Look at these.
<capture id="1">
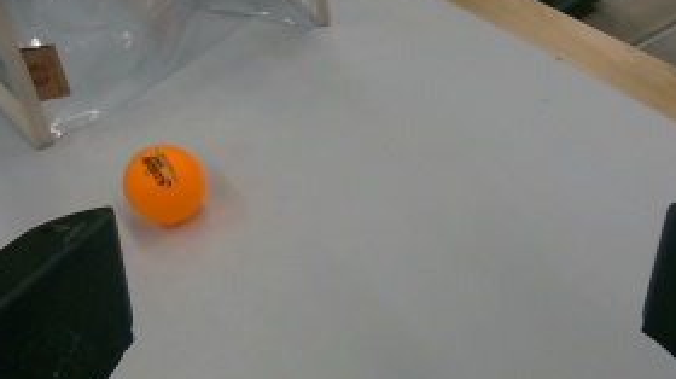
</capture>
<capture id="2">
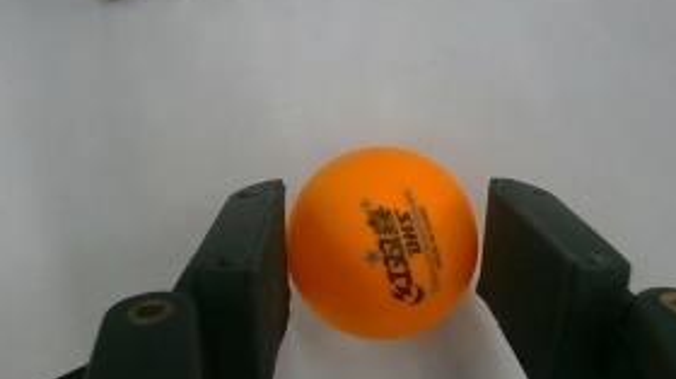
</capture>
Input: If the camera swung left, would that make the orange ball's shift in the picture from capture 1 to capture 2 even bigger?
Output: yes
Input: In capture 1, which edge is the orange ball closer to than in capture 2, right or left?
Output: left
